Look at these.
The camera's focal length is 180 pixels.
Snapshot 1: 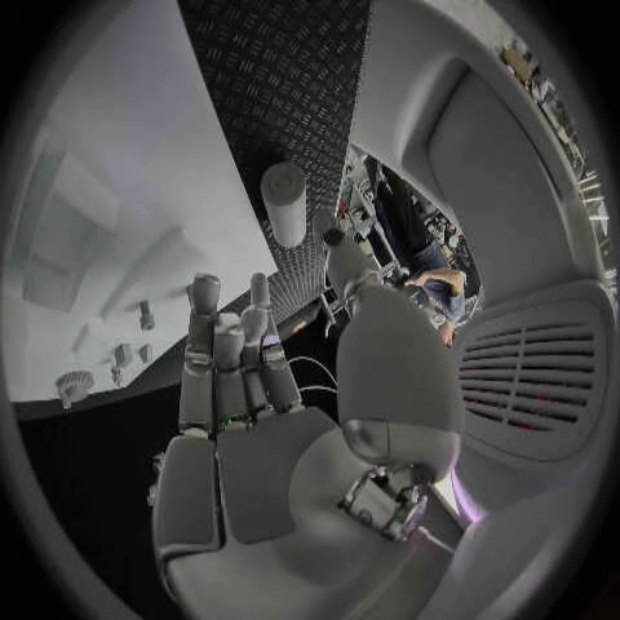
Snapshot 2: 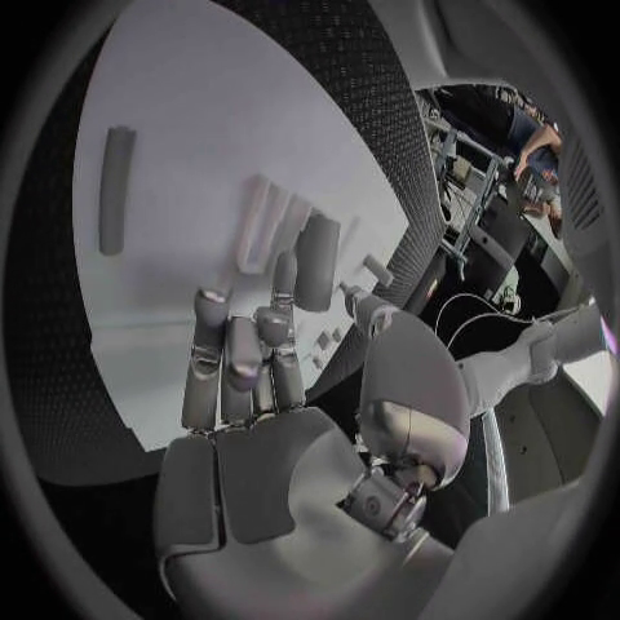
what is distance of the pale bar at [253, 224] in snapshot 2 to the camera 4.2 inches.
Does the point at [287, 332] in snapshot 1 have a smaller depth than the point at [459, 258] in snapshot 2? No.
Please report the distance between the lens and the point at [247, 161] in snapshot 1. 3.8 inches.
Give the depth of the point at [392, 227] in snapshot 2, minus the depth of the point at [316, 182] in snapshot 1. 3.4 inches.
